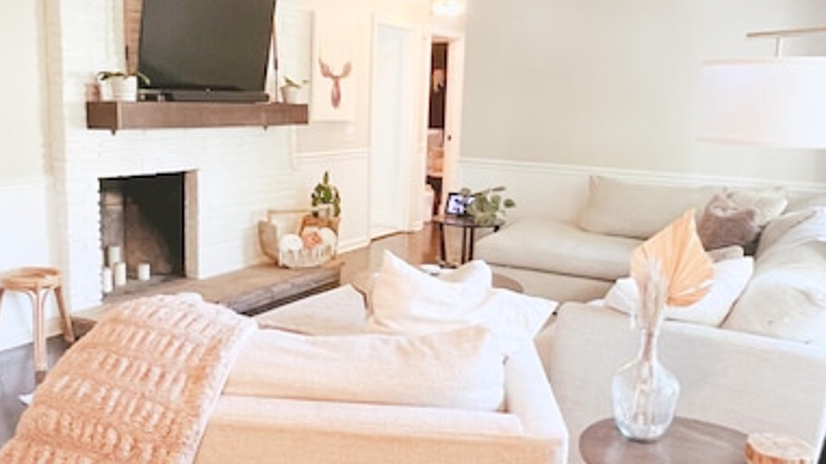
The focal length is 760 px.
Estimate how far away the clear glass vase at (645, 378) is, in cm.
201.4
